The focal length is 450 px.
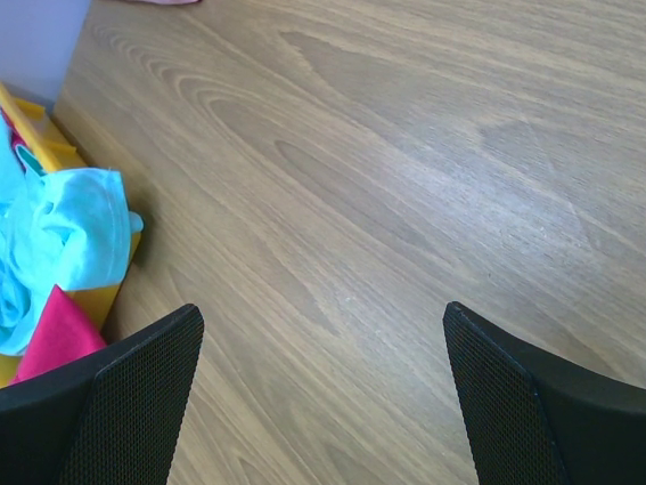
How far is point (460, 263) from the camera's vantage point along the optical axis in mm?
245

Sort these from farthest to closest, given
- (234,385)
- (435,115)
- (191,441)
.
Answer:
1. (191,441)
2. (234,385)
3. (435,115)

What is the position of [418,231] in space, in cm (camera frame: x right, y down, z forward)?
(5.7, -0.7, 26.3)

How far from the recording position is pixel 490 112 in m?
0.245

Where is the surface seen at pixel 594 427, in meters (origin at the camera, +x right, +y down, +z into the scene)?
(0.038, 0.026, 0.061)

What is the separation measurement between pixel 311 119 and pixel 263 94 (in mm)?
59

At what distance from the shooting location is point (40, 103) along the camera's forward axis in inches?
24.27

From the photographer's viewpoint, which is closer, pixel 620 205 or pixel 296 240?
pixel 620 205

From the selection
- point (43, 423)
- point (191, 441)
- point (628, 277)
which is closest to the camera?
point (43, 423)

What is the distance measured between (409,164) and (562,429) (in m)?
0.217

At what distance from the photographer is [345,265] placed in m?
0.292

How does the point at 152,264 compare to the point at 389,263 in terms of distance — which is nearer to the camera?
the point at 389,263

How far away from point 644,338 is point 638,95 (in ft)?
0.366

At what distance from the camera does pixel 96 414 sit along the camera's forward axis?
0.087 m

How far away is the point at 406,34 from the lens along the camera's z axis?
28.3 cm

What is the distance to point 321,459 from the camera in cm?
28.6

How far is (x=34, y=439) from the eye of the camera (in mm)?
70

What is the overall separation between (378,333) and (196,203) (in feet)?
0.685

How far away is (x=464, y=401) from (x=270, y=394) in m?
0.216

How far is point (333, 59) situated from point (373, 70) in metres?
0.037

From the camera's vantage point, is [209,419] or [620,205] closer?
[620,205]

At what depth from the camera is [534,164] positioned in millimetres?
227

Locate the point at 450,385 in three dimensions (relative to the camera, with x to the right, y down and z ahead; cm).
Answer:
(7.0, 7.8, 24.1)
